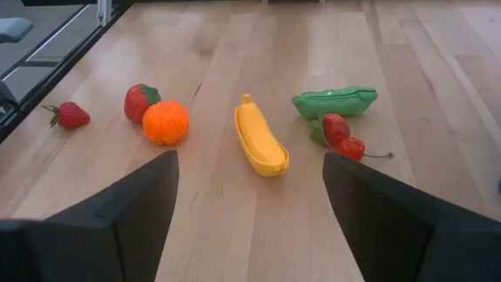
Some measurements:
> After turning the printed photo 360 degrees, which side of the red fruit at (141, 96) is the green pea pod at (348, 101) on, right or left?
right
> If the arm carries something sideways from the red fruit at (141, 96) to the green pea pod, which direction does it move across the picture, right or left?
right
